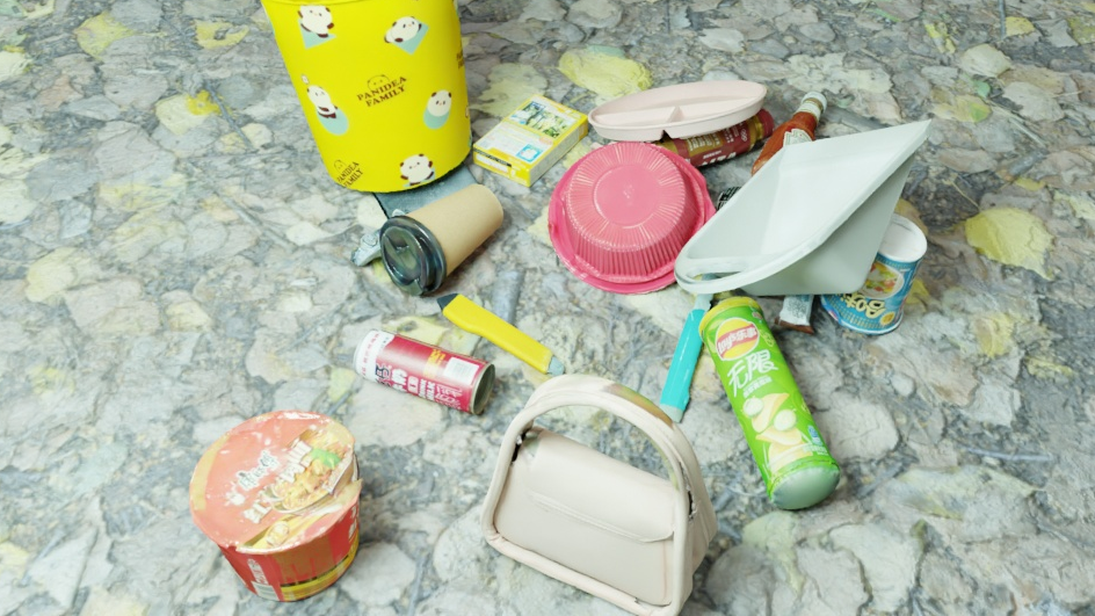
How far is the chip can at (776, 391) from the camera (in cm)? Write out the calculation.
Opposite edges: (715, 303), (815, 505)
Physical span across the view: about 22.2 cm
Span in the image = sqrt((815 - 715)^2 + (505 - 303)^2) = 225 px
Focal length: about 1060 px
Depth = focal length * physical span / span in the image = 1060 * 22.2 / 225 = 104.6 cm
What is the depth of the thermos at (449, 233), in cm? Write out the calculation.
Opposite edges: (384, 264), (504, 215)
Physical span across the view: about 14.5 cm
Span in the image = sqrt((504 - 384)^2 + (264 - 215)^2) = 130 px
Depth = focal length * physical span / span in the image = 1060 * 14.5 / 130 = 118.2 cm
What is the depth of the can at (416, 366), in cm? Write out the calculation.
Opposite edges: (355, 349), (490, 391)
Physical span across the view: about 14.1 cm
Span in the image = sqrt((490 - 355)^2 + (391 - 349)^2) = 141 px
Depth = focal length * physical span / span in the image = 1060 * 14.1 / 141 = 106.0 cm
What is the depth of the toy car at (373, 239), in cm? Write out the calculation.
Opposite edges: (398, 211), (365, 266)
Physical span across the view: about 7.2 cm
Span in the image = sqrt((398 - 365)^2 + (266 - 211)^2) = 64 px
Depth = focal length * physical span / span in the image = 1060 * 7.2 / 64 = 119.2 cm
